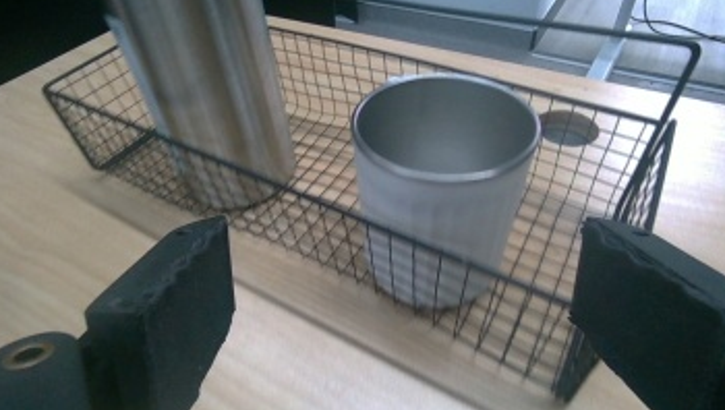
<question>the depth at point <129, 369>? Use m. Reply in plain English.</question>
<answer>From the lens, point <129, 369> is about 0.062 metres away.</answer>
<question>Of point <247, 23> and point <346, 50>, which sits deeper in the scene? Reply in plain English.</question>
<answer>Of point <247, 23> and point <346, 50>, the more remote from the camera is point <346, 50>.</answer>
<question>Quick one: depth of point <481, 214>? Use m. Reply in plain English.</question>
<answer>The photo places point <481, 214> at a depth of 0.203 metres.</answer>
